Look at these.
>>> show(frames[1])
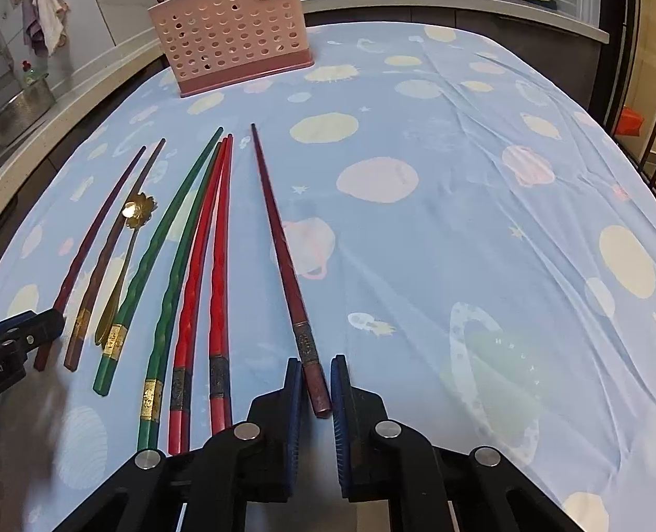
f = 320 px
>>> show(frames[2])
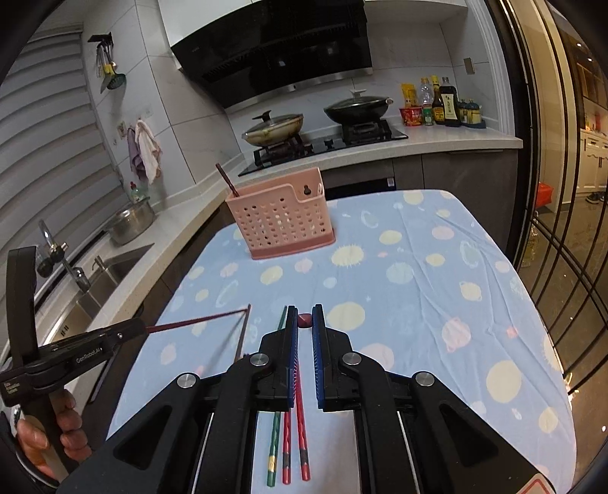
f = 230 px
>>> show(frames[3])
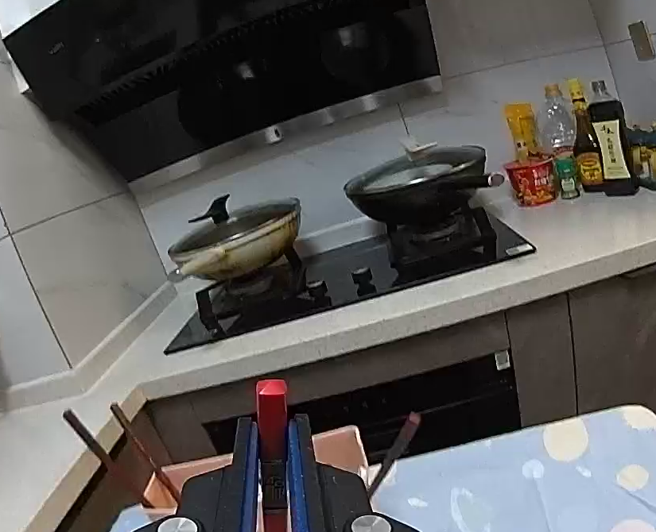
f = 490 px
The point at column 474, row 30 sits 1192 mm from the camera.
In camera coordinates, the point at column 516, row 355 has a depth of 814 mm.
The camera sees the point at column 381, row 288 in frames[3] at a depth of 926 mm.
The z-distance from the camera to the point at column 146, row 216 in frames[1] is 203 mm.
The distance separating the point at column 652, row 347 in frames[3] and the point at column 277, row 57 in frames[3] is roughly 1019 mm.
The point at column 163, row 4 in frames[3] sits 870 mm from the camera.
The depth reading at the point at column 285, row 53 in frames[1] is 338 mm.
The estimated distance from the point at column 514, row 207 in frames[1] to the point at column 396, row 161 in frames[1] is 81 mm.
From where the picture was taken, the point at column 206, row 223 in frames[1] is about 186 mm away.
